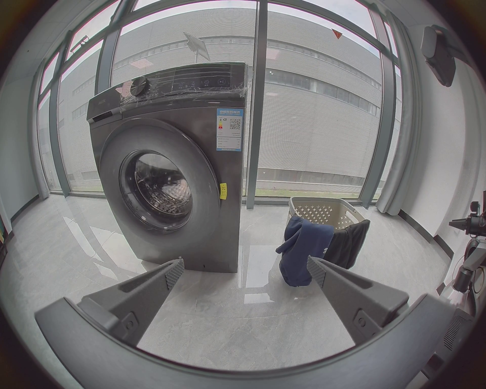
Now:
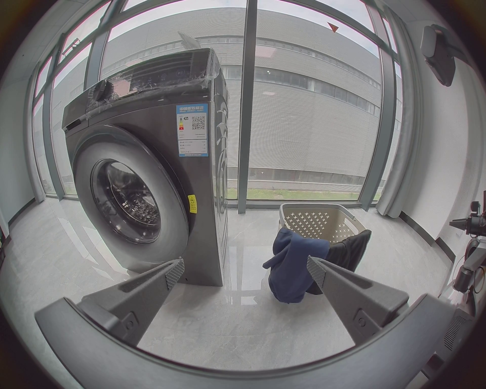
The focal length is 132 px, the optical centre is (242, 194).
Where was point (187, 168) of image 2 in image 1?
[221, 161]
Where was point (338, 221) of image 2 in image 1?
[340, 214]
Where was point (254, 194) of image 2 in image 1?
[258, 193]
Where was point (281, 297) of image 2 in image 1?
[292, 279]
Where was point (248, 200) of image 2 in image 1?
[256, 197]
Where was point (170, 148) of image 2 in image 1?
[208, 143]
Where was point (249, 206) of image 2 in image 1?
[256, 202]
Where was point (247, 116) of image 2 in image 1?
[258, 117]
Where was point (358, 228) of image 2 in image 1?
[358, 219]
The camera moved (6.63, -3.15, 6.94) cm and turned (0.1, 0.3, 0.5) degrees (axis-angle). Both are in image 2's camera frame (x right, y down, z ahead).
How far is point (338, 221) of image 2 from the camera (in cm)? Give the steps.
Match in image 1: (340, 214)
Lens distortion: too large to triangulate
Depth ~ 60.9 cm
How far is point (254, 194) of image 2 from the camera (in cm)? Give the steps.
Match in image 1: (258, 193)
Lens distortion: small
Corrected for the turn = (258, 193) rotated by (-0.1, -0.3, -0.5) degrees = (257, 193)
Shift in x = 257 - 254 = 3 px, too small to triangulate
Depth ~ 122.6 cm
